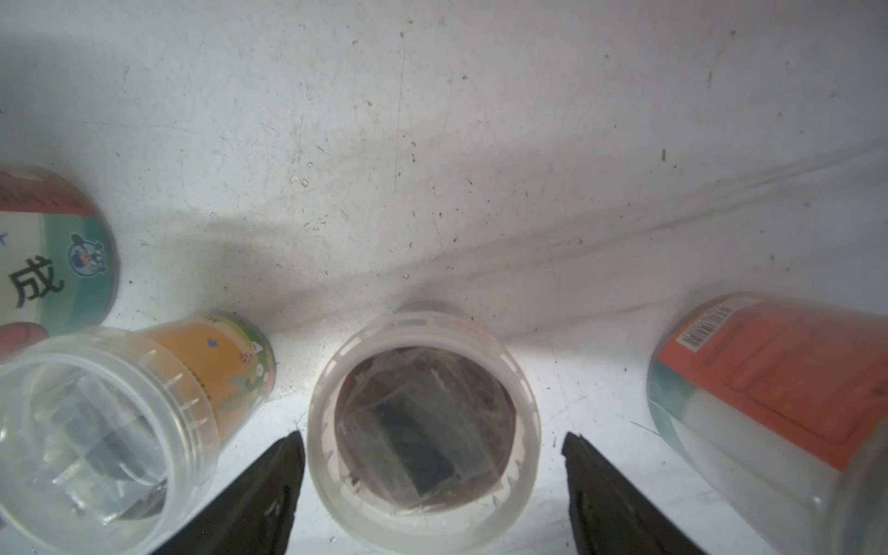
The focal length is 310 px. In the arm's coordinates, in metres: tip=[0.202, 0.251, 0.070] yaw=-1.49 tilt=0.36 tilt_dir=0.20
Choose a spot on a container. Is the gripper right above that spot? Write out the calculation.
Container: at (769, 376)
Going straight down, the gripper lands at: (433, 454)
Gap right in the picture ≈ 0.113 m
Gap up in the picture ≈ 0.018 m
Picture right, in the arm's axes = (cos(yaw), sin(yaw)) = (cos(-1.49), sin(-1.49)) = (0.081, -0.997)
Picture up, in the arm's axes = (-sin(yaw), cos(yaw)) = (0.997, 0.081)
Move = gap right × picture right + gap up × picture up = 0.113 × (0.081, -0.997) + 0.018 × (0.997, 0.081) = (0.027, -0.111) m
Target = tip + move = (0.202, 0.251) + (0.027, -0.111) = (0.229, 0.140) m
Distance to move = √(0.027² + (-0.111)²) = 0.114 m
Lined up (within 0.02 m)? 0.114 ≥ 0.02, so no
